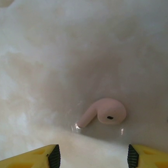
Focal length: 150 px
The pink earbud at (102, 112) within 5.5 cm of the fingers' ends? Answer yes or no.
yes

